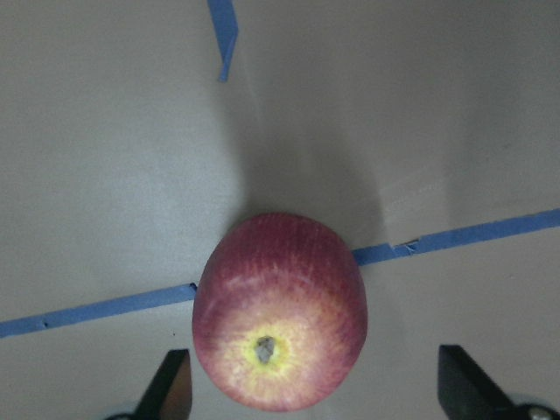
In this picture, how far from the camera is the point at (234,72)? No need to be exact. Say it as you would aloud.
seven inches
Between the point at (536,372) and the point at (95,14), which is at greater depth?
the point at (536,372)
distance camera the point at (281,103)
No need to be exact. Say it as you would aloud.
seven inches
